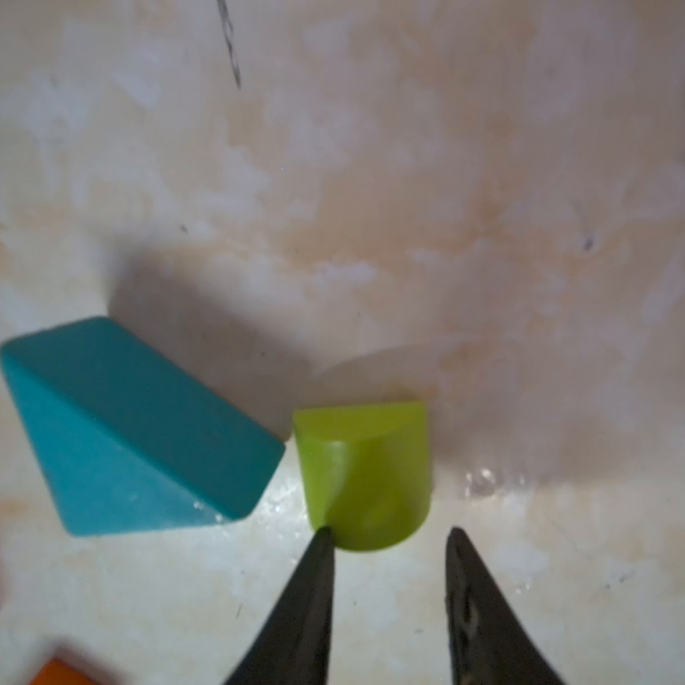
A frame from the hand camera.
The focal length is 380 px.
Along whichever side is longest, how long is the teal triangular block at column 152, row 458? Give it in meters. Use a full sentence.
The physical length of the teal triangular block at column 152, row 458 comes to roughly 0.053 m.
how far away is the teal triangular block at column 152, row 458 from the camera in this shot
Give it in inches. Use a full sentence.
From where the picture was taken, the teal triangular block at column 152, row 458 is about 3.2 in away.
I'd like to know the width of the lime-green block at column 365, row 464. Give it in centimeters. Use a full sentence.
The real-world width of the lime-green block at column 365, row 464 is close to 3.2 cm.
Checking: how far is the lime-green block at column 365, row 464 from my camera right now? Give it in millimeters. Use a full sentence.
In camera coordinates, the lime-green block at column 365, row 464 has a depth of 89 mm.
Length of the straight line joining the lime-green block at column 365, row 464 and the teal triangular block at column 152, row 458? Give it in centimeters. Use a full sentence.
In the real scene, the lime-green block at column 365, row 464 and the teal triangular block at column 152, row 458 are separated by 4.6 cm, point to point.
